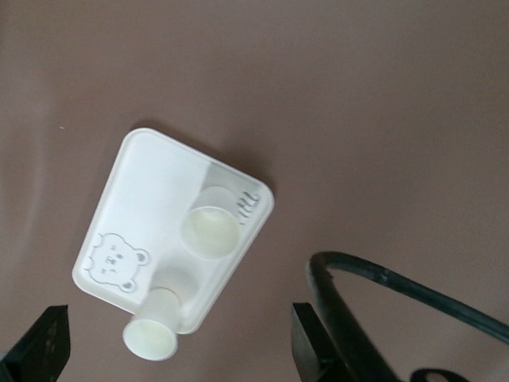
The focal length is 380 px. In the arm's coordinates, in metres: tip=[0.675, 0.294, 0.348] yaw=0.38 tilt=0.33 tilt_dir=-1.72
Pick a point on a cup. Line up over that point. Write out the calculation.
Cup: pixel (209, 228)
Going straight down, the gripper lands at: (238, 114)
Error right in the image ≈ -0.028 m
Error up in the image ≈ -0.133 m
Image right, in the arm's axes = (cos(yaw), sin(yaw)) = (cos(0.38), sin(0.38)) = (0.929, 0.371)
Image up, in the arm's axes = (-sin(yaw), cos(yaw)) = (-0.371, 0.929)
Move = error right * image right + error up * image up = -0.028 * (0.929, 0.371) + (-0.133) * (-0.371, 0.929) = (0.023, -0.134) m
Target = tip + move = (0.675, 0.294) + (0.023, -0.134) = (0.698, 0.160) m
Distance to move = sqrt(0.023^2 + (-0.134)^2) = 0.136 m
Lined up before moving (within 0.02 m)? 0.136 >= 0.02, so no
